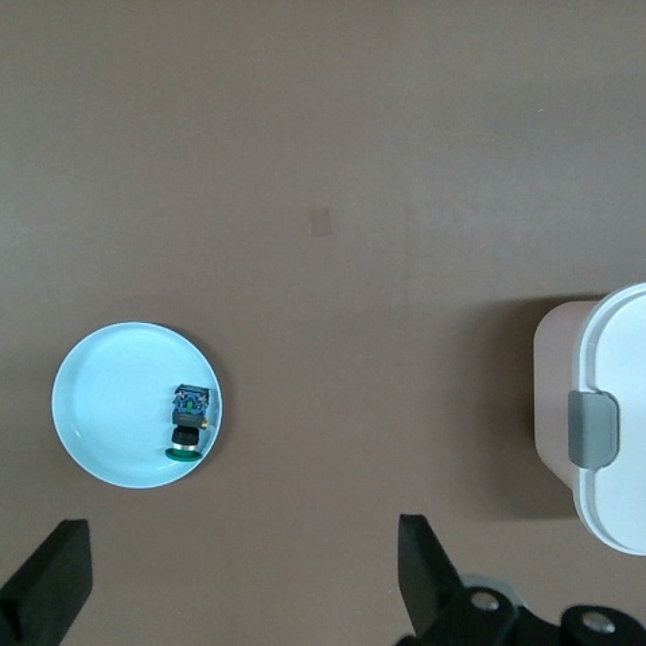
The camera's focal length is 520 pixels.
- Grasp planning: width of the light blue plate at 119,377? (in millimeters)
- 183mm or so.
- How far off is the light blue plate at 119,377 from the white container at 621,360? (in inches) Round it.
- Around 19in.
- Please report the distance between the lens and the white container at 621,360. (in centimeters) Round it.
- About 42cm.
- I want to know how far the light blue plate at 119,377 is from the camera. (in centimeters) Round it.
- Around 58cm.
